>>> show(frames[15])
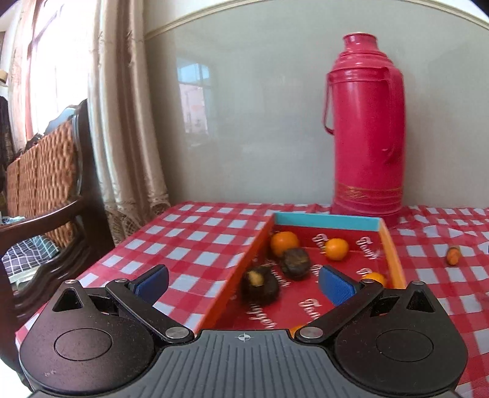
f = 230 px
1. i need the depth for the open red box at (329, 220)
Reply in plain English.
Depth: 12.3 inches.
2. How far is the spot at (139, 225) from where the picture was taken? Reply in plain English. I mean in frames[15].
It's roughly 23.1 inches from the lens.
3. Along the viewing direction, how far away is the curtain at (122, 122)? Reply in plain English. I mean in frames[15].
Its depth is about 20.1 inches.
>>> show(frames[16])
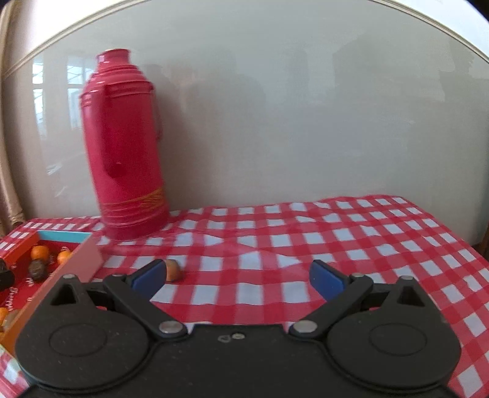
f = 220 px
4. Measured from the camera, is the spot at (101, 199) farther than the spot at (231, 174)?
No
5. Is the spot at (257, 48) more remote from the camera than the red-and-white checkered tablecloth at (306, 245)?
Yes
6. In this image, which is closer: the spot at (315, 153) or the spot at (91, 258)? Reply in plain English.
It looks like the spot at (91, 258) is nearer.
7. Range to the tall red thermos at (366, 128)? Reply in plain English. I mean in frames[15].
Looks like 12.1 inches.
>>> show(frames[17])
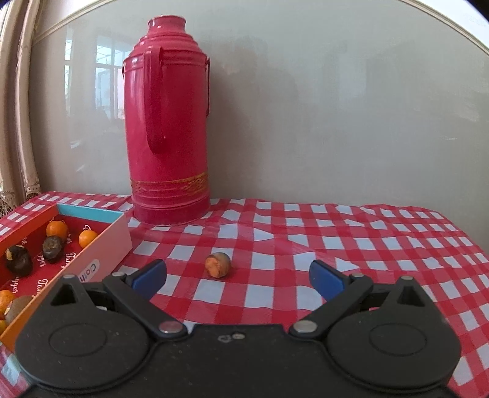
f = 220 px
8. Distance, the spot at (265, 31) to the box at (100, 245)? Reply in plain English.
They're about 18.2 inches apart.
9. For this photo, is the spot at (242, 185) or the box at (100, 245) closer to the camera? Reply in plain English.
The nearer one is the box at (100, 245).
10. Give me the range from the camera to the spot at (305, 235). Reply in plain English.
Somewhere near 13.3 inches.
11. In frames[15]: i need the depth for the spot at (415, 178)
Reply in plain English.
16.7 inches or so.
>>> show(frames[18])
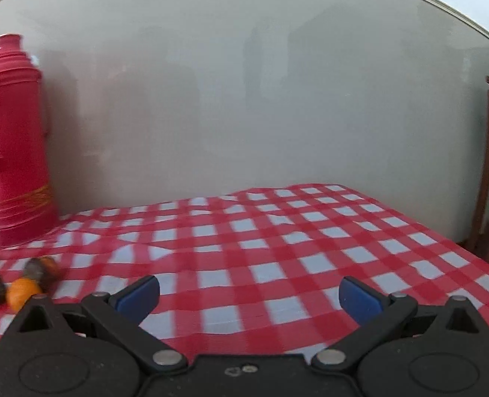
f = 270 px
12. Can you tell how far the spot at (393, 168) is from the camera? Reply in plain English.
Maybe 24.1 inches.
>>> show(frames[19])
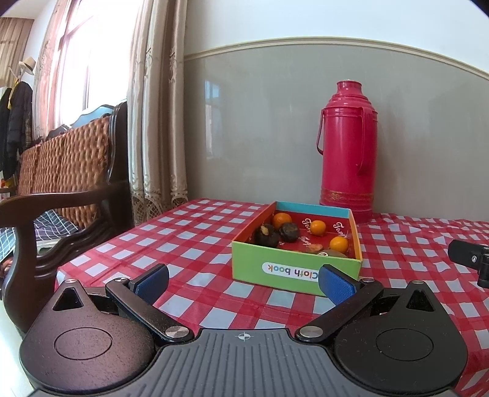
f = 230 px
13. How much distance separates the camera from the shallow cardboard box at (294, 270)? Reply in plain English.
Its depth is about 10.3 inches.
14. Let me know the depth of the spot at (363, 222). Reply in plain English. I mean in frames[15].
11.5 inches, roughly.
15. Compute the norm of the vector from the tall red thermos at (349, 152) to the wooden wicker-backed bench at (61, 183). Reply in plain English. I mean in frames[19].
Close to 47.5 inches.
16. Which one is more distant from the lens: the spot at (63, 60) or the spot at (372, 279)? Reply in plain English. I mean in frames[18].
I'd go with the spot at (63, 60).
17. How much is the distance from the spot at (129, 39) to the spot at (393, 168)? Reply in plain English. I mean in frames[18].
Just about 25.4 inches.
